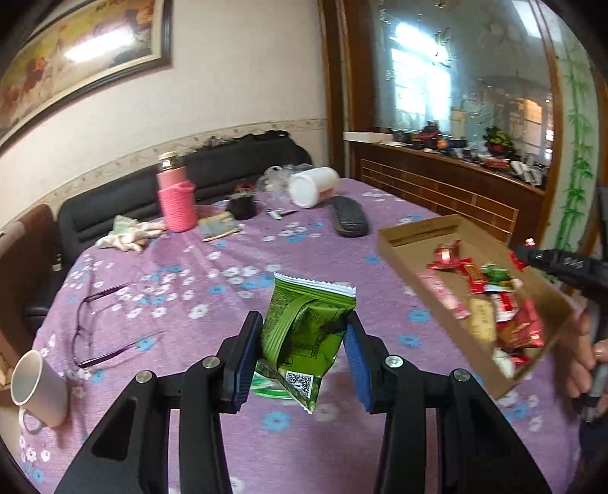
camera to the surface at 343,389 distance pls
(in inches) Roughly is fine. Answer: Approximately 7 in
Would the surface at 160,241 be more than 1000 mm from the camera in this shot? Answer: Nope
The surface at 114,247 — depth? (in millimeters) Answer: Approximately 451 mm
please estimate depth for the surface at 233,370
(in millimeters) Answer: Approximately 73 mm
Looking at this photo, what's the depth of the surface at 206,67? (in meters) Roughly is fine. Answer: Approximately 1.13 m
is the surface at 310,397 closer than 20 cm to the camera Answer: Yep
